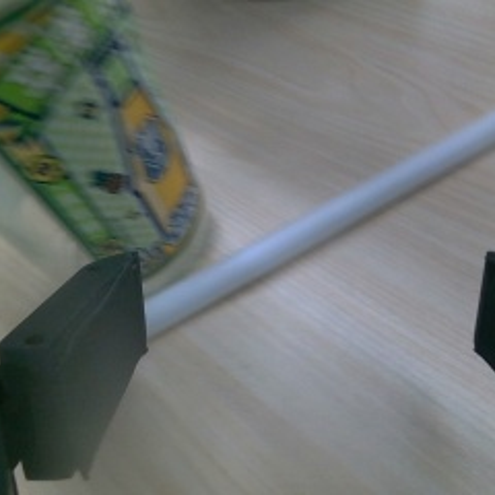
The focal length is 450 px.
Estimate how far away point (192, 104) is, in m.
0.223
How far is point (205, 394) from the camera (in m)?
0.147
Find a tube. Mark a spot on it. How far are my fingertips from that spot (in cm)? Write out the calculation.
Where the fingertips would meet: pixel (307, 273), depth ≈ 11.2 cm
Tube: pixel (372, 190), depth ≈ 17.9 cm
Ahead = object depth - fingertip depth = 17.9 - 11.2 = 6.7 cm
Right of the fingertips ≈ 3.1 cm
Down from the fingertips ≈ -2.9 cm
Total distance = √(ahead² + right² + down²) = √(6.7² + 3.1² + (-2.9)²) = 7.9 cm
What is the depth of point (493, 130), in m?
0.187
